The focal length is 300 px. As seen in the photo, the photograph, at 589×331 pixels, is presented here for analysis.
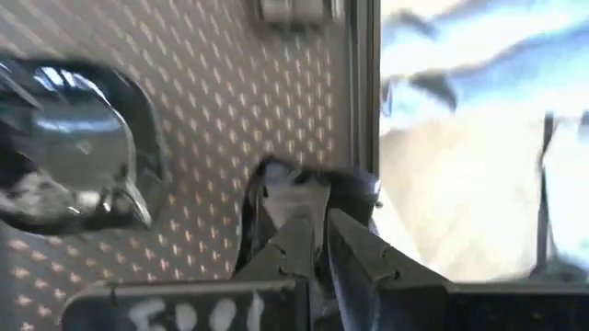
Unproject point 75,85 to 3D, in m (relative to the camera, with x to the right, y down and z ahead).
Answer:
(-0.119, -0.045, 0.159)

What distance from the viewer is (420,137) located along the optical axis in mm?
254

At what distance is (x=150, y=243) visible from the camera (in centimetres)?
18.6

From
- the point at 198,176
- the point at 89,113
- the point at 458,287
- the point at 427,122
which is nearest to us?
the point at 458,287

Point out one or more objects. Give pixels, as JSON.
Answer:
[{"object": "small dark plate", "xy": [308, 184]}]

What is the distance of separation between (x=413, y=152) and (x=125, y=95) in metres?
0.215

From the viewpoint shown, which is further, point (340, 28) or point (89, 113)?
point (340, 28)

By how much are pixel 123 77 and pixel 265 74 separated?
8.6 centimetres

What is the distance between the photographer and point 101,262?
17.7 centimetres

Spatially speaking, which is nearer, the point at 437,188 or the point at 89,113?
the point at 89,113

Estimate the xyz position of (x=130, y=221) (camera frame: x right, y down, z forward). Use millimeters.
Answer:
(-94, 30, 167)

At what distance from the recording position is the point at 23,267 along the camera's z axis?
163mm

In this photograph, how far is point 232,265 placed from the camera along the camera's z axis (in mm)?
205

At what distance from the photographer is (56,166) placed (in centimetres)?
14.8

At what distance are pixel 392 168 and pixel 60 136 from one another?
8.74 inches

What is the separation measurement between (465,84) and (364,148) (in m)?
0.122

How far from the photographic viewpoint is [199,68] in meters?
0.187

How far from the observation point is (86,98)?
15.9 cm
